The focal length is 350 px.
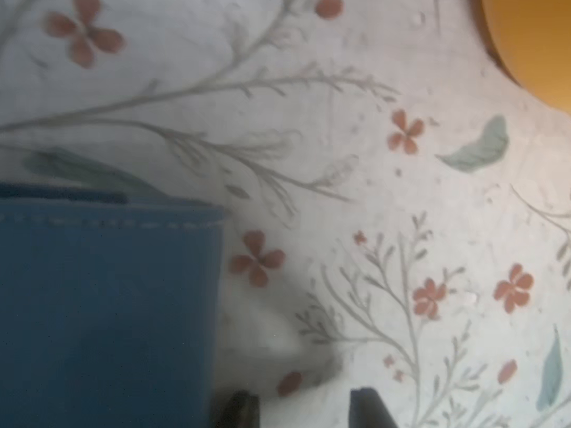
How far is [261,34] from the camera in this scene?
8.7cm

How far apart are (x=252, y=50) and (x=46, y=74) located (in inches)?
1.75

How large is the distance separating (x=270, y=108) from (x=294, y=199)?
2.3cm

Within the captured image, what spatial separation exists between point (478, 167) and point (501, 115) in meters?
0.017

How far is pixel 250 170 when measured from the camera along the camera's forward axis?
0.090 metres

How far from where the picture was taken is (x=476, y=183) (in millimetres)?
110

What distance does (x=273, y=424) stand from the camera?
0.101 m

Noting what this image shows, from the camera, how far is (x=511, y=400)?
12.7 centimetres

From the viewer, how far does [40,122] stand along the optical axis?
0.252 ft

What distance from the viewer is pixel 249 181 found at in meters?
0.091

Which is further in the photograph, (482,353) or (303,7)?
(482,353)

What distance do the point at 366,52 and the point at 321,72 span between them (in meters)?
0.014

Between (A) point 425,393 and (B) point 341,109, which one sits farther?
(A) point 425,393

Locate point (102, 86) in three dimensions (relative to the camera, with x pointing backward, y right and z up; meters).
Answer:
(-0.079, -0.040, 0.026)

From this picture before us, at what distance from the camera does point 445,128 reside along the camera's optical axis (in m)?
0.105

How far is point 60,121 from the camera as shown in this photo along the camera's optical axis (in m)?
0.078

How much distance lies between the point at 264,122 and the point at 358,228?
0.038 meters

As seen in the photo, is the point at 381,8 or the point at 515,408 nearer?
the point at 381,8

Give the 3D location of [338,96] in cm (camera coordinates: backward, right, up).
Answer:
(-9.4, 1.4, 3.0)

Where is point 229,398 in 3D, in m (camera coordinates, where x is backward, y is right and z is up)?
(-0.096, -0.015, -0.046)

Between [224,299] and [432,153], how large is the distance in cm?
7.2
